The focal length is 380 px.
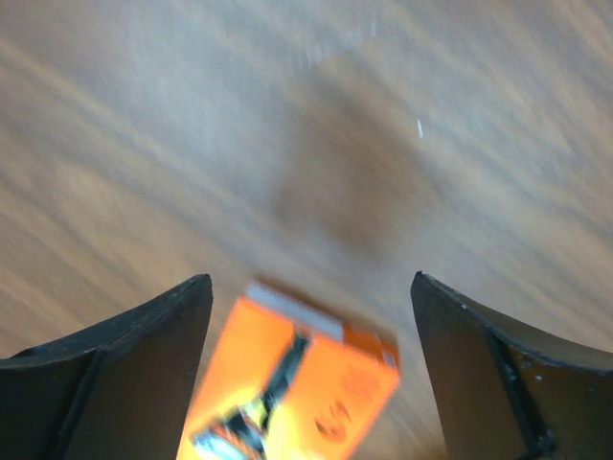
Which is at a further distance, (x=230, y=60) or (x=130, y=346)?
(x=230, y=60)

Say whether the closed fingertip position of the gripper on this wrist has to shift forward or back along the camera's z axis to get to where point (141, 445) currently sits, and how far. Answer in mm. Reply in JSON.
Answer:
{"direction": "back", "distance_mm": 60}

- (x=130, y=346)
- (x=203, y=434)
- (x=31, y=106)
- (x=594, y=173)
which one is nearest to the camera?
(x=130, y=346)

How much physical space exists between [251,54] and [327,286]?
0.431ft

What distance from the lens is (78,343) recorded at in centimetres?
8.0

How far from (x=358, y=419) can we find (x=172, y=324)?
6.08 inches

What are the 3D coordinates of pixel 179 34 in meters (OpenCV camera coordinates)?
(-0.068, -0.102, 0.188)

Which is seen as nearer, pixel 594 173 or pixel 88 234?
pixel 594 173

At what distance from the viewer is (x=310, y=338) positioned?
0.208 metres

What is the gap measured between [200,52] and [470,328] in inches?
7.06

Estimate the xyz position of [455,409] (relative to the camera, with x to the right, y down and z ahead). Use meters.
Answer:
(0.040, 0.049, 0.106)

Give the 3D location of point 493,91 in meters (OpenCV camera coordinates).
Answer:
(0.086, -0.069, 0.179)

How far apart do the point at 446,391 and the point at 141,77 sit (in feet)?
0.670

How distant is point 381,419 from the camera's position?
0.819 feet

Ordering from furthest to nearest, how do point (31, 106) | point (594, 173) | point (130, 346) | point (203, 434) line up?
point (203, 434), point (31, 106), point (594, 173), point (130, 346)

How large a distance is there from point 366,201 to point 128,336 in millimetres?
144

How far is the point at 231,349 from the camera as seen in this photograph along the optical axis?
21.7 cm

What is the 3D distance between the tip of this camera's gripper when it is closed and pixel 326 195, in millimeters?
70

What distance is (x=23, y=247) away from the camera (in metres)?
0.242

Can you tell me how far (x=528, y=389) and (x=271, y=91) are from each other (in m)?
0.171

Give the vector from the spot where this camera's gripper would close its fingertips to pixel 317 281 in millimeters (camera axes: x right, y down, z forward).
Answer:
(3, 9, 73)

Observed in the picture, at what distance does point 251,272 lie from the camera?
0.227 meters

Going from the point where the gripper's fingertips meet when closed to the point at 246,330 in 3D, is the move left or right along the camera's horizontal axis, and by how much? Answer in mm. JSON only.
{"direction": "left", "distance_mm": 37}

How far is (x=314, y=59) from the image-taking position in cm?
18.5

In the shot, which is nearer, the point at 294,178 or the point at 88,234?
the point at 294,178

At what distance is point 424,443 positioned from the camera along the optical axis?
0.252m

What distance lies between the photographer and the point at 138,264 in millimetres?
235
